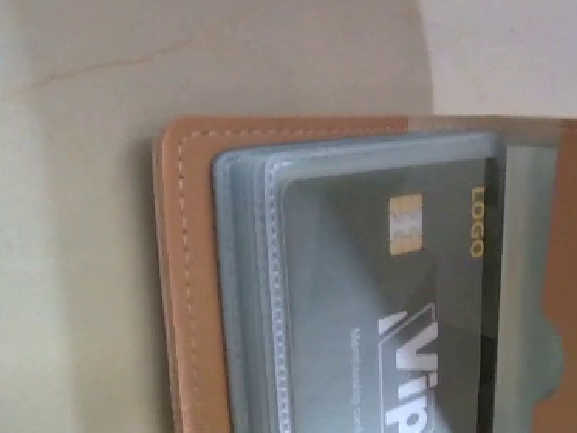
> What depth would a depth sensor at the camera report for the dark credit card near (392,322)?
110 mm from the camera.
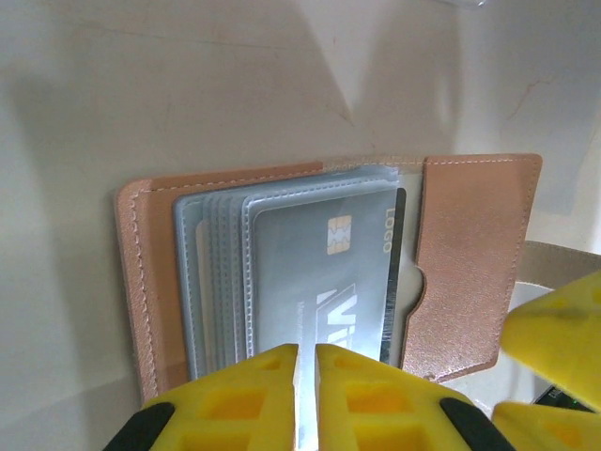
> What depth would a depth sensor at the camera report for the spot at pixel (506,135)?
176 mm from the camera.
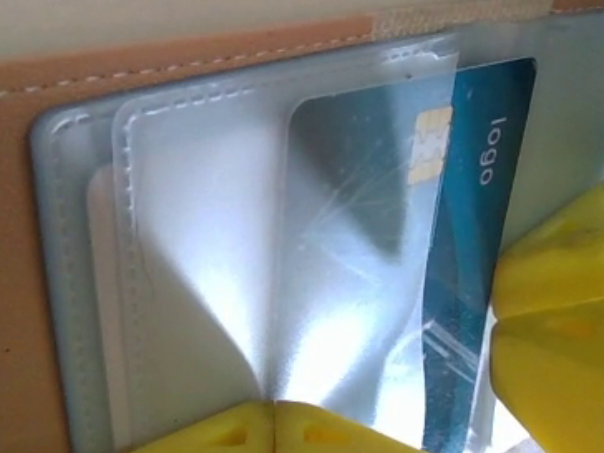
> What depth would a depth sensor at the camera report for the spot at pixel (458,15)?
97 mm from the camera.
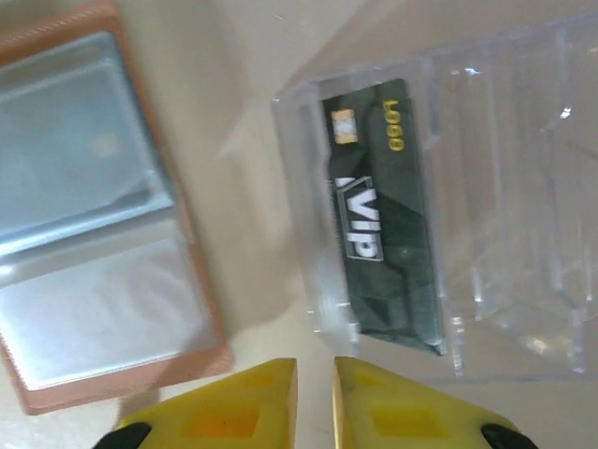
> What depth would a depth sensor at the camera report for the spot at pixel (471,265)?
175 mm from the camera.
